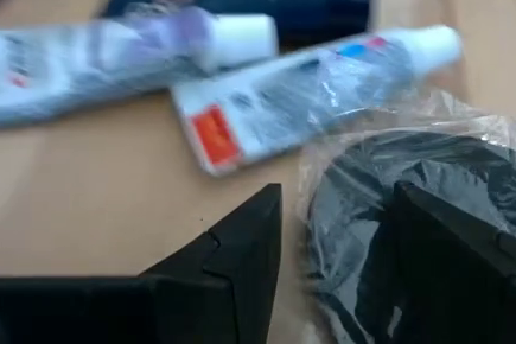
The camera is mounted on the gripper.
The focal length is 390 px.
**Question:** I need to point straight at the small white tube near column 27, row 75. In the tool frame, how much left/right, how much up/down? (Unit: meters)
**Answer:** The gripper should go 0.090 meters left and 0.032 meters up.

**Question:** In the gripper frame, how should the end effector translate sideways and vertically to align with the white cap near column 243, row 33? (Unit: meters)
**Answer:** Aligning the claw with the white cap near column 243, row 33 in the gripper frame takes 0.028 meters left and 0.043 meters up.

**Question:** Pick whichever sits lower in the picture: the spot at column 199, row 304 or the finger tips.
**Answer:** In the picture, the spot at column 199, row 304 appears lower than the finger tips.

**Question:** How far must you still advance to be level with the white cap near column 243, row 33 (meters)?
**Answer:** 0.025 meters more.

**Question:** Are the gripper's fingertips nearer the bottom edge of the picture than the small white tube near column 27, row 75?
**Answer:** Yes.

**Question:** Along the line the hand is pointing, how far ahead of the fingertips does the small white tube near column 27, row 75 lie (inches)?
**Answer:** I'd say 0.5 inches.

